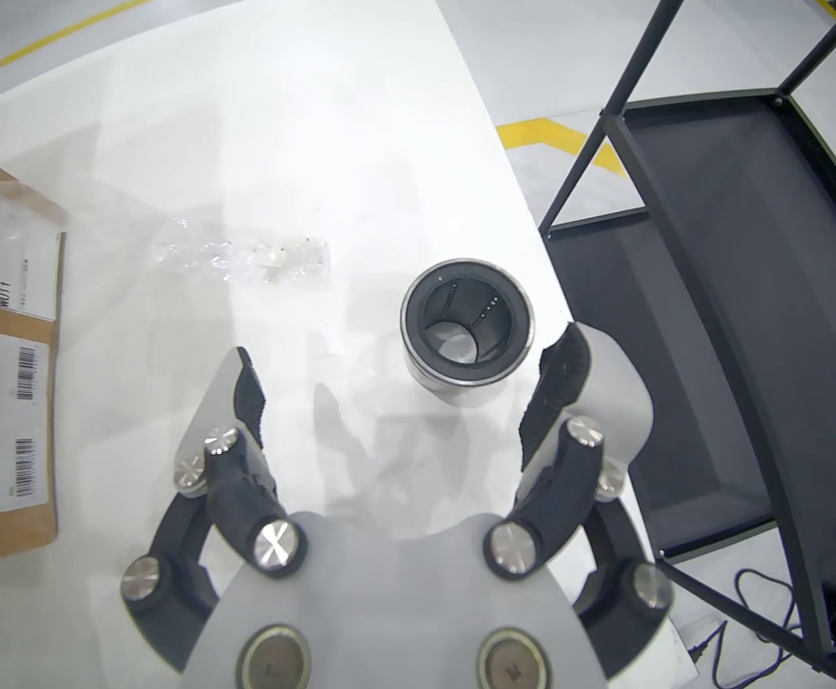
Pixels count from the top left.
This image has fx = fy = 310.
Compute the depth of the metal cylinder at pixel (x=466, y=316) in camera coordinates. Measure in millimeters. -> 171 mm
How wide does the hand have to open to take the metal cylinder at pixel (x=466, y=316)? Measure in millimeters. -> 55 mm
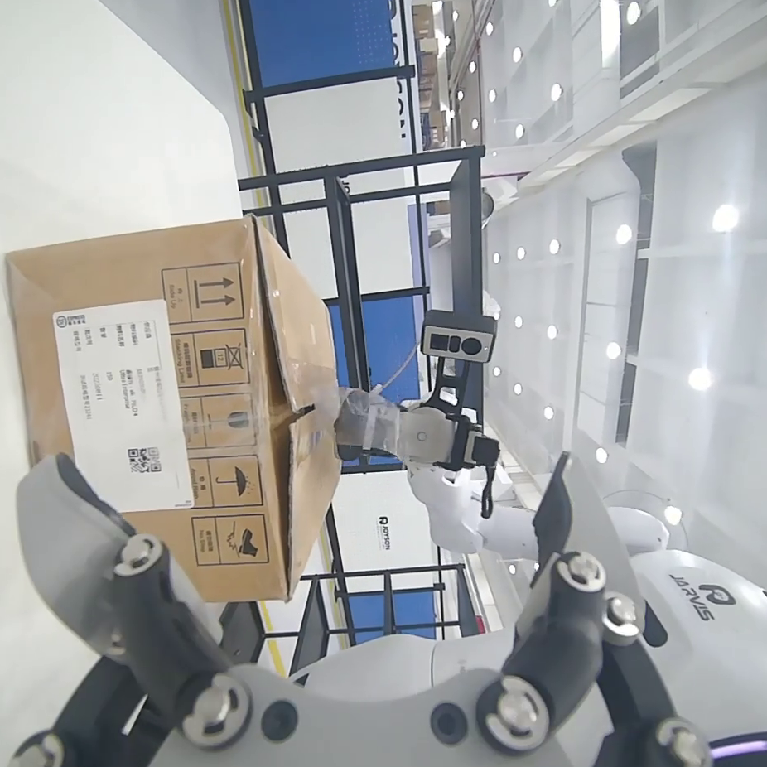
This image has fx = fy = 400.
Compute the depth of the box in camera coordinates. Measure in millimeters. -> 236 mm
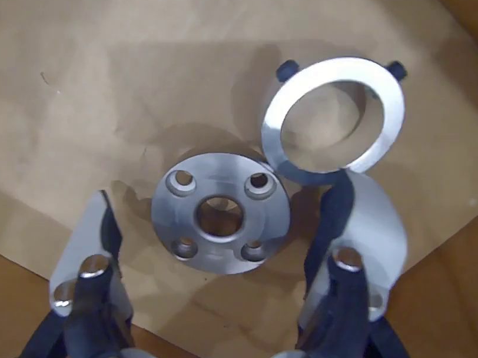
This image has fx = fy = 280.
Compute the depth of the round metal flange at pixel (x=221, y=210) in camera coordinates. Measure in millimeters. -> 127 mm
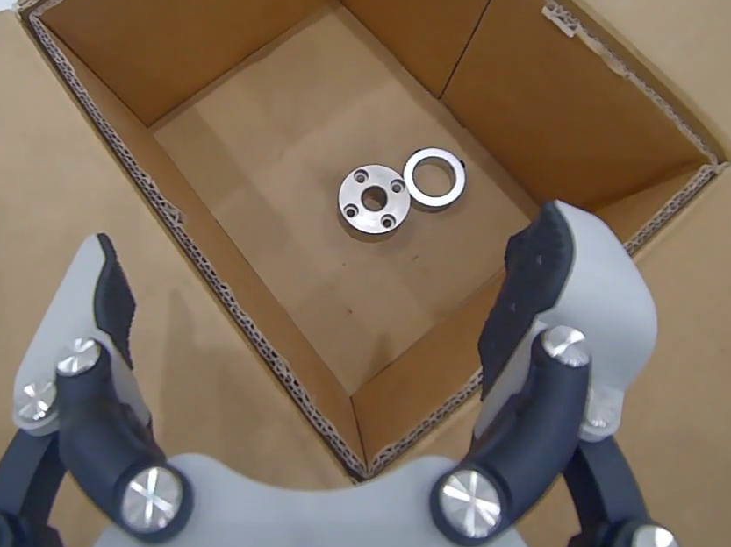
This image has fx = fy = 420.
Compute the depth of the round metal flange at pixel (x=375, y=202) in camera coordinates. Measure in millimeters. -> 349 mm
